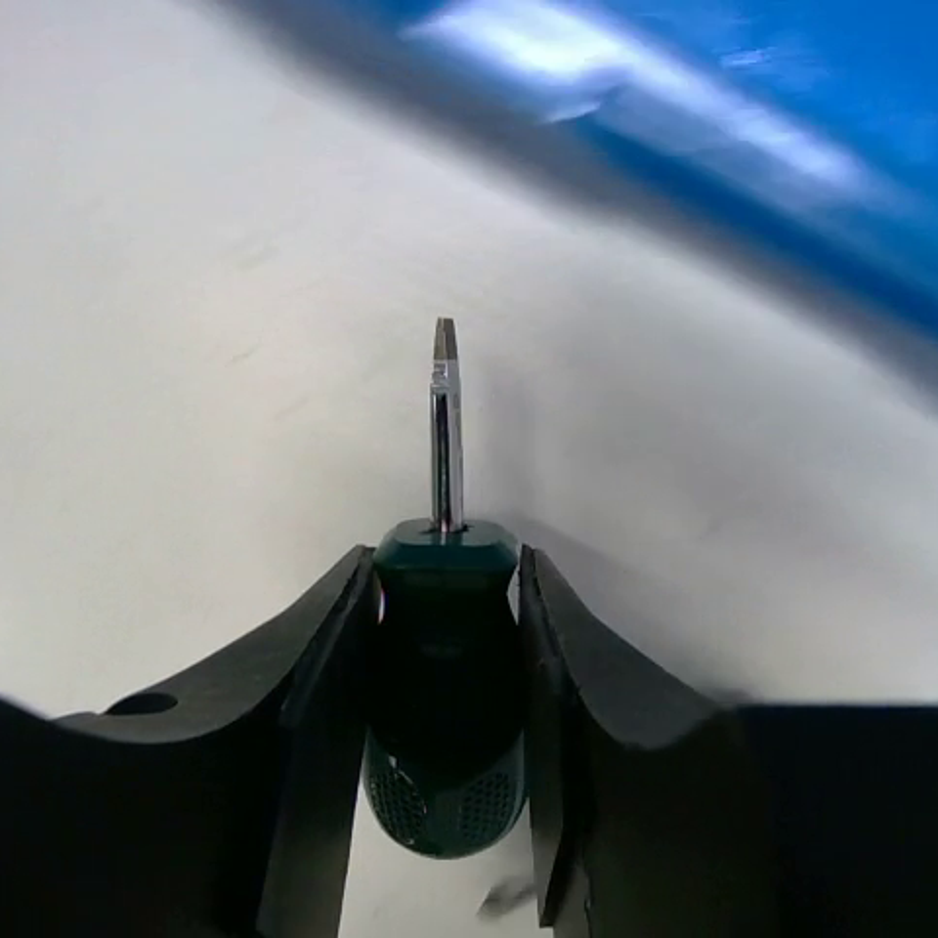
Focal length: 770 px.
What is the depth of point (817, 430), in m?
0.17
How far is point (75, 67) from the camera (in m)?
0.17
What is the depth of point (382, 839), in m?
0.22
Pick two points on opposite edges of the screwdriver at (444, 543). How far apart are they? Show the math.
Physical size ≈ 10.3 cm
Edges: (444, 319), (444, 856)
Apparent size = 856 - 319 = 537 px
